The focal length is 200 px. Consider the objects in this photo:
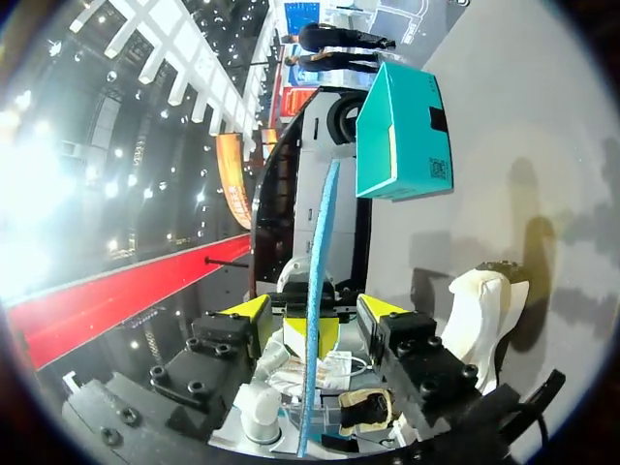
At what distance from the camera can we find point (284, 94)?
19.307ft

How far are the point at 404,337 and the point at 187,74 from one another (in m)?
6.880

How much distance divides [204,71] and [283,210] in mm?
5803

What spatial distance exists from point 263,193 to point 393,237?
2.251 metres

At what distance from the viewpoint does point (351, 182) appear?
2.653 metres

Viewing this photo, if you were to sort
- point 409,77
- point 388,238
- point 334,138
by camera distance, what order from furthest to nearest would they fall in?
point 334,138 → point 388,238 → point 409,77

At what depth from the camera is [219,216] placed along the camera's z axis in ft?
20.016

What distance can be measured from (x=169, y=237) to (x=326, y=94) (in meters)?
5.254

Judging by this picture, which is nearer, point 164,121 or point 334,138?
point 334,138

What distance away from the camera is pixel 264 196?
2692mm

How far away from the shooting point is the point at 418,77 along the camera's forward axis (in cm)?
34.8

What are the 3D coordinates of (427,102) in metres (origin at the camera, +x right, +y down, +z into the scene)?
(0.253, -0.271, 0.350)

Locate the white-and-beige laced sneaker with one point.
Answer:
[489, 310]

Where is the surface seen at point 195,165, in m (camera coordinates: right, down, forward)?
(-3.612, -1.760, 5.311)

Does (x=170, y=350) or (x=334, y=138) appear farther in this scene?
(x=170, y=350)

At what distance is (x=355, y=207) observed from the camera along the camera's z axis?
2.671 m

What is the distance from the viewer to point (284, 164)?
105.04 inches

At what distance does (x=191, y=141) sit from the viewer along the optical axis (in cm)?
497.6
